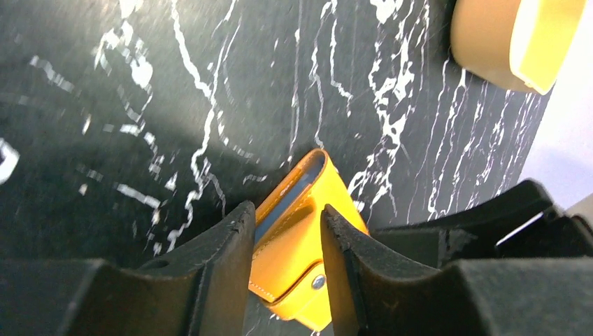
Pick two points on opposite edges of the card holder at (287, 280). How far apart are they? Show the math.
True size ≈ 8.4 cm
Edge pixels: (273, 312), (334, 168)
Size in pixels = √((334 - 273)² + (312 - 168)²) = 156 px
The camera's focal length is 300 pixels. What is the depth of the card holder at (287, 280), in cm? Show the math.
Distance = focal length × true size / size in pixels = 300 × 8.4 / 156 = 16.2 cm
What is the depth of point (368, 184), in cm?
21.8
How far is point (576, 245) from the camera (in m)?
0.164
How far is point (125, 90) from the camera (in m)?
0.098
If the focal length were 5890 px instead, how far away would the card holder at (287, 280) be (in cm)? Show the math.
Distance = focal length × true size / size in pixels = 5890 × 8.4 / 156 = 317.2 cm
